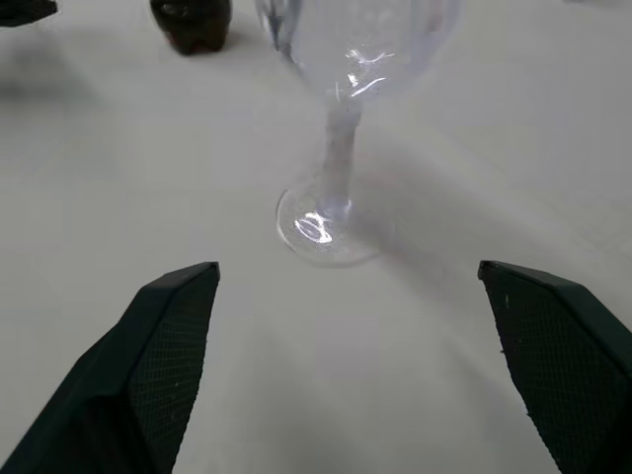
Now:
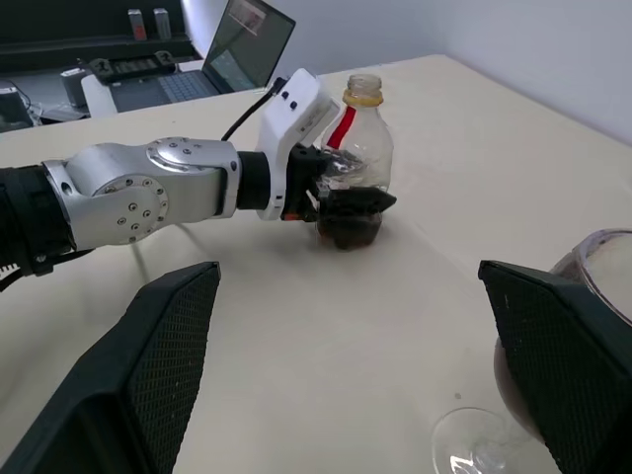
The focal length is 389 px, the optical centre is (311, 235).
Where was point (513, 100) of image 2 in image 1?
out of view
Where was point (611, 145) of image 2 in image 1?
out of view
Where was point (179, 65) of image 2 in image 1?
out of view
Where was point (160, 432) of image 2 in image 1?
on the gripper
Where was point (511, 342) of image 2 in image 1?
on the gripper
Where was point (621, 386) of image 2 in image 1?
on the gripper
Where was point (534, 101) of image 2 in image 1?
out of view
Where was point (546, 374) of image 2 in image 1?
on the gripper
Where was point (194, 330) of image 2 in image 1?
on the gripper
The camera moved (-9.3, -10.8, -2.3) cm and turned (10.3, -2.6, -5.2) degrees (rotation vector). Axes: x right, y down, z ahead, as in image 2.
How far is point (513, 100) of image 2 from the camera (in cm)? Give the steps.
Match in image 1: out of view, so can't triangulate
Depth by eye ≈ 70.5 cm
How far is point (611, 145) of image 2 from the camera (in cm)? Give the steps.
Match in image 1: out of view, so can't triangulate
Depth by eye ≈ 59.9 cm
